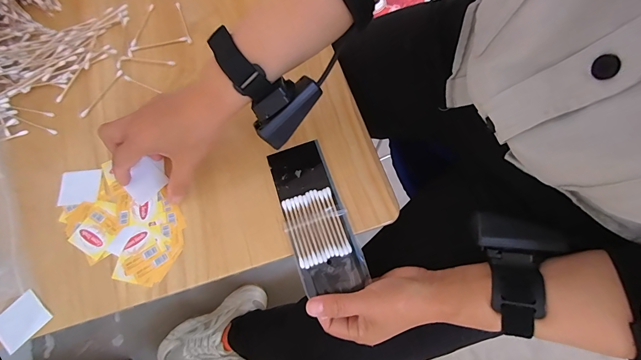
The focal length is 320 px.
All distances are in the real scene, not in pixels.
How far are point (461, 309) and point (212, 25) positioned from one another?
0.430m

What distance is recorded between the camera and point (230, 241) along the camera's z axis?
1.079 ft

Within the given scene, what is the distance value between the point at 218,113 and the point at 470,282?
26.1 centimetres

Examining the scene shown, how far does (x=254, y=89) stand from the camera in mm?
279

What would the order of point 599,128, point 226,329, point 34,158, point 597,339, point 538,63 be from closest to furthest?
point 599,128 → point 538,63 → point 597,339 → point 34,158 → point 226,329

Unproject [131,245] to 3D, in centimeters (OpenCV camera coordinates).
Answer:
(-19.3, 6.7, 32.7)

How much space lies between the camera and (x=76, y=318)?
306 mm

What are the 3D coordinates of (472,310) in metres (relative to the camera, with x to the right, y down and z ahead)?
(0.124, 0.106, 0.265)

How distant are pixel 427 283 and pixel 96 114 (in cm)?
40.6

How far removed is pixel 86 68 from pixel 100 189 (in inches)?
6.62

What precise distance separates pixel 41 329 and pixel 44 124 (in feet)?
0.743

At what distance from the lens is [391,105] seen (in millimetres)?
415

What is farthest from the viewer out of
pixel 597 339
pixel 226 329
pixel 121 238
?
pixel 226 329

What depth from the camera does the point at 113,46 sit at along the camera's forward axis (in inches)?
16.46

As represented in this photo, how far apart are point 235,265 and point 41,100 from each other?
319 millimetres

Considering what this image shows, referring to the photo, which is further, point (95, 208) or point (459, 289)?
point (95, 208)

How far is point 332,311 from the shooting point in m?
0.279

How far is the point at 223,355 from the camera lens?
2.246 feet

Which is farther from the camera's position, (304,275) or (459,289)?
(304,275)

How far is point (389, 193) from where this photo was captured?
34.8 cm

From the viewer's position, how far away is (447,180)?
0.393 m

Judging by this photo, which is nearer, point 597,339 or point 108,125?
point 597,339

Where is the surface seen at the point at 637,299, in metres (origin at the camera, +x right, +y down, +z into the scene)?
(0.217, 0.082, 0.225)
